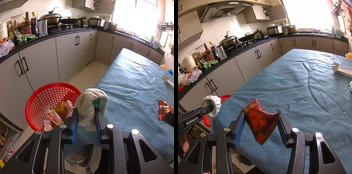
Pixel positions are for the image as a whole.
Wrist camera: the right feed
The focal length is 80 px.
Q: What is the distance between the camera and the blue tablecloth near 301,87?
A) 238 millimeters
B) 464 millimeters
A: A) 238 millimeters
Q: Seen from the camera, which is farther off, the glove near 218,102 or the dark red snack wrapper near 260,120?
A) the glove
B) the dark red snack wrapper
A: A) the glove
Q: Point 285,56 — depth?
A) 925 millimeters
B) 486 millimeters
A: B) 486 millimeters
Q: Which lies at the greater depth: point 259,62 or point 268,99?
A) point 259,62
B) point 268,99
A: A) point 259,62
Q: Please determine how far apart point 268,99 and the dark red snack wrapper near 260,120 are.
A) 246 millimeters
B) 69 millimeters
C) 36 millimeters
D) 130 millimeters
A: D) 130 millimeters
